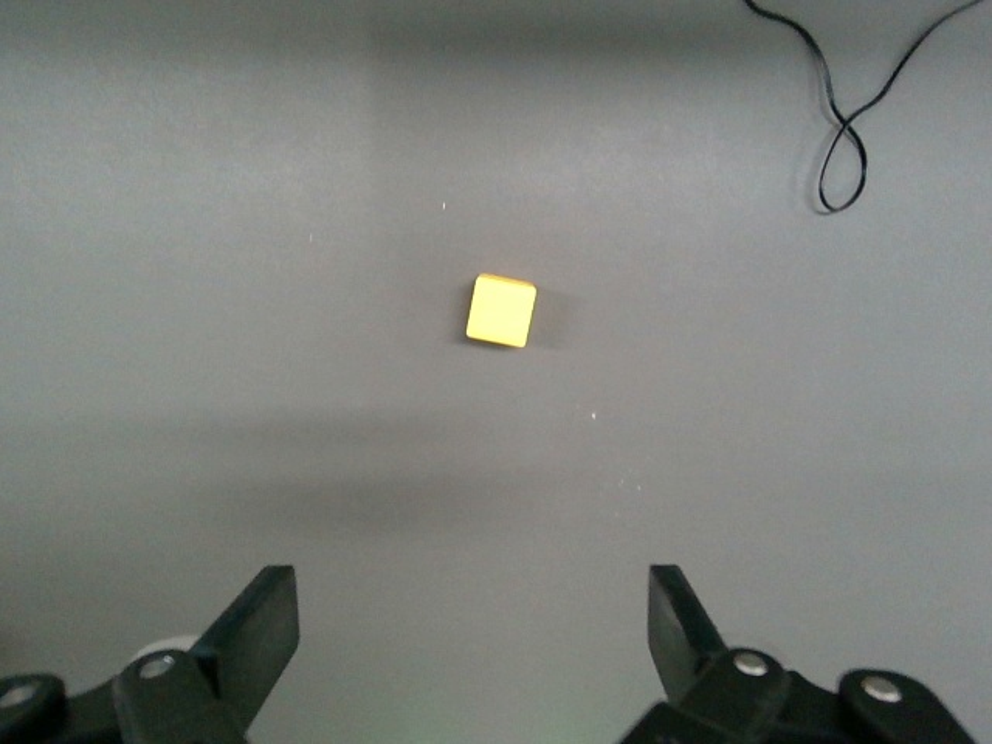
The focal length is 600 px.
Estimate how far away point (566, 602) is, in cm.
60.4
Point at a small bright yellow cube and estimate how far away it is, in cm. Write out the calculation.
Location: (501, 310)
Edges: (494, 343), (507, 278)
Size in the image = √((507 − 494)² + (343 − 278)²) = 66 px
Physical size ≈ 5.5 cm
Distance = focal length × physical size ÷ size in the image = 600 × 5.5 ÷ 66 = 50.0 cm
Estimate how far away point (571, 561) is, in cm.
59.5
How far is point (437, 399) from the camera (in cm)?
56.1
